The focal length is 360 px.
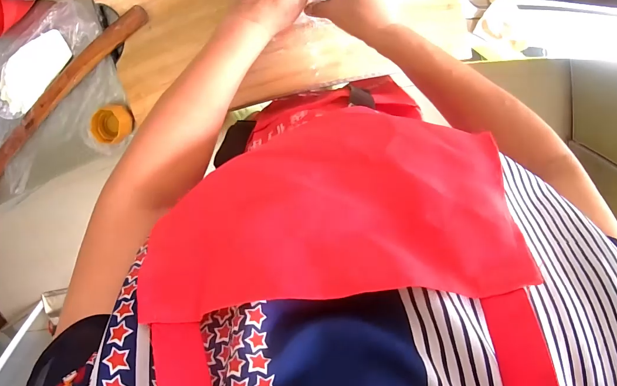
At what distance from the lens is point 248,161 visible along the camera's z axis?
229 millimetres

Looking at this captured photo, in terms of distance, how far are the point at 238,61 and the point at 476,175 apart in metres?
0.25

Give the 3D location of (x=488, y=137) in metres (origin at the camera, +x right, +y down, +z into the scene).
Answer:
(0.125, -0.041, 0.226)

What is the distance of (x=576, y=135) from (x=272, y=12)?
5.087ft

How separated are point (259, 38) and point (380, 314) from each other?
1.010ft

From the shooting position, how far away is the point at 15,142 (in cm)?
46.3

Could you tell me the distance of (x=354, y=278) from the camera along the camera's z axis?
0.15m

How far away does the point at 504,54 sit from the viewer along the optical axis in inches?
19.02

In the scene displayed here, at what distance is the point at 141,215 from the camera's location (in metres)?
0.25

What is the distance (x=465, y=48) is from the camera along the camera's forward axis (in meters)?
0.46

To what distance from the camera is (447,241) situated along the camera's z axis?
0.542 ft

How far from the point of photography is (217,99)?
0.33 metres

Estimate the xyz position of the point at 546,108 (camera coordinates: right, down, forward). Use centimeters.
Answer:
(106.2, -41.1, 132.7)

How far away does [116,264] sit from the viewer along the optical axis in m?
0.21

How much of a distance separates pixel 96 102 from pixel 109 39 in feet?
0.38

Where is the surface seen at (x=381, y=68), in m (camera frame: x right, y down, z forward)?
(0.105, -0.179, 0.488)
